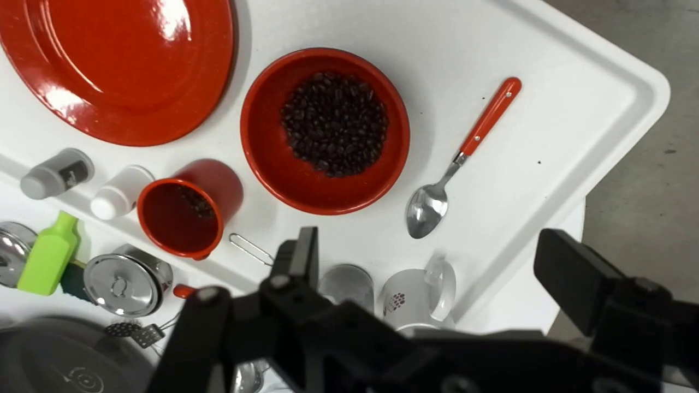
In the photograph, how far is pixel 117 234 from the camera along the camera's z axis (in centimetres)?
49.6

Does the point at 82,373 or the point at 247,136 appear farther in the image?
the point at 82,373

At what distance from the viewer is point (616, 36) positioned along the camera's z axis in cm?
108.3

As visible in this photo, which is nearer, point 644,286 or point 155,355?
point 644,286

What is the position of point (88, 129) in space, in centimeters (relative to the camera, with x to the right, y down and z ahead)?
(-28.9, -7.5, 44.6)

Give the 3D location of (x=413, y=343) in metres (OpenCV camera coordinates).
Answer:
(0.014, 0.032, 0.087)

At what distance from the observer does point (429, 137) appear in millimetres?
432

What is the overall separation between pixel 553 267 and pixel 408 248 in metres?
0.34

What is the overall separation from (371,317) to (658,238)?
155.5 centimetres

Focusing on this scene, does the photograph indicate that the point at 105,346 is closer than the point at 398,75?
No

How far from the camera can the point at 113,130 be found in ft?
1.46

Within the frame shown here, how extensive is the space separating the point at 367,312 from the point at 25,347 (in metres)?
0.71

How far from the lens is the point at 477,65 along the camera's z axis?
39.7 cm

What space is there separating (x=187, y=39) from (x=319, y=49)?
5.87 inches

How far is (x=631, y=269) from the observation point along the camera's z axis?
134.5cm

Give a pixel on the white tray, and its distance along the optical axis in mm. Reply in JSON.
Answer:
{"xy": [573, 98], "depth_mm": 398}

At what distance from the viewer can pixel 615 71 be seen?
0.38 metres

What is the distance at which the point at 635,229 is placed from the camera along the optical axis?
1286mm
